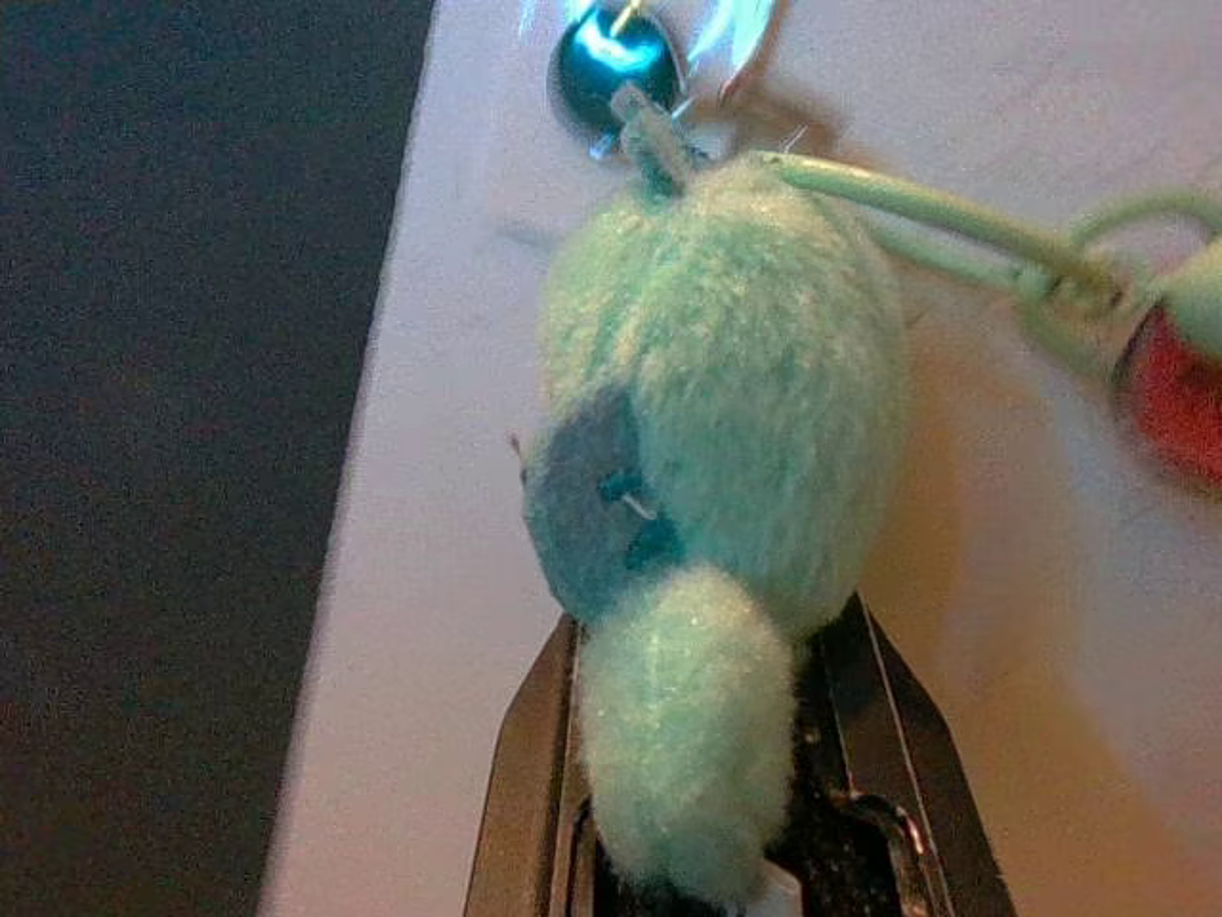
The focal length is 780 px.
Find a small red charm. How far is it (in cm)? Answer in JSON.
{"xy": [1175, 383], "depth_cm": 7.9}
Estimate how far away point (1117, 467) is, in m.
0.087
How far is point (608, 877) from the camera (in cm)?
6.5
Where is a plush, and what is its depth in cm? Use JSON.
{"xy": [718, 478], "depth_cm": 6.9}
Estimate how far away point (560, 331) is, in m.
0.081
